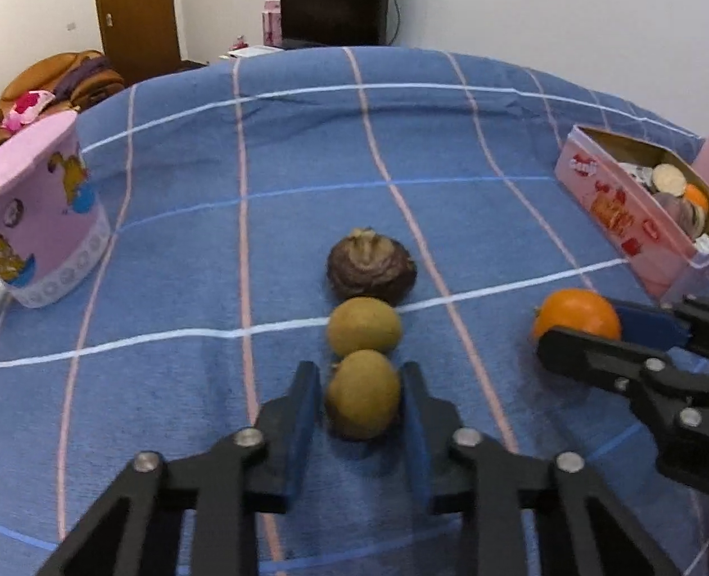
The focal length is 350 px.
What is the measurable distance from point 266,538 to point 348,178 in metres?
0.19

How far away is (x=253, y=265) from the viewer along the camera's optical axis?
0.519ft

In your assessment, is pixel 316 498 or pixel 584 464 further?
pixel 316 498

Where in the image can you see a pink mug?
(33,223)

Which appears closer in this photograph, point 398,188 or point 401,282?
point 401,282

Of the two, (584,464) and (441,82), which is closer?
(584,464)

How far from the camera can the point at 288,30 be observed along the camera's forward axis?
150.5cm

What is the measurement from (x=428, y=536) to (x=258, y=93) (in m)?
0.27

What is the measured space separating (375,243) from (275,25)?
2.17 meters

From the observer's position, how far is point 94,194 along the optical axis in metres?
0.15

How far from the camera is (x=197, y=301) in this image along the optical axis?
0.14m

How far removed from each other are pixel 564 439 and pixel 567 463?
0.203 ft

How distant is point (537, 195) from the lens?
0.21 m

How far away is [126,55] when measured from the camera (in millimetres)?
2480

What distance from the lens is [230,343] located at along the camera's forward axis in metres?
0.13

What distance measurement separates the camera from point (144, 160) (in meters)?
0.20

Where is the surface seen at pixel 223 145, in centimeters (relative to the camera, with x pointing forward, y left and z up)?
(21.2, 9.1, 9.9)

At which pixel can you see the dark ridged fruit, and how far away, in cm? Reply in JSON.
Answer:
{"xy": [371, 264], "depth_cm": 13.7}

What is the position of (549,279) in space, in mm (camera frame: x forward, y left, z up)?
(163, -104, 4)
